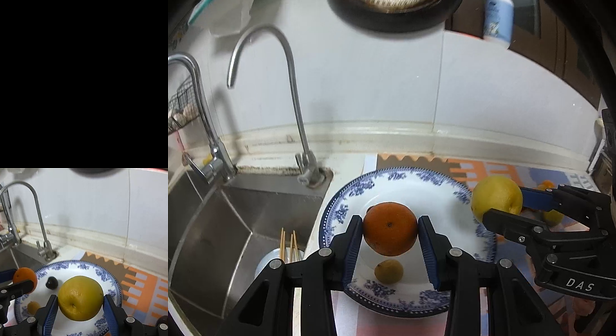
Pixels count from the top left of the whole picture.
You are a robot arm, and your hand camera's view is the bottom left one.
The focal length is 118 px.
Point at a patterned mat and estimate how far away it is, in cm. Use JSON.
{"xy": [164, 292], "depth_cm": 20.9}
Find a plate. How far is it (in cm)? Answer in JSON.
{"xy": [109, 279], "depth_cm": 25.1}
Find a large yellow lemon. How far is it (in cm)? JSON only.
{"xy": [80, 297], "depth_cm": 10.0}
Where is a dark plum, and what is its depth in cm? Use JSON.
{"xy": [51, 282], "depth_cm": 24.3}
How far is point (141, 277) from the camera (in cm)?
25.2
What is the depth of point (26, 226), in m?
0.554
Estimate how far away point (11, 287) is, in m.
0.124
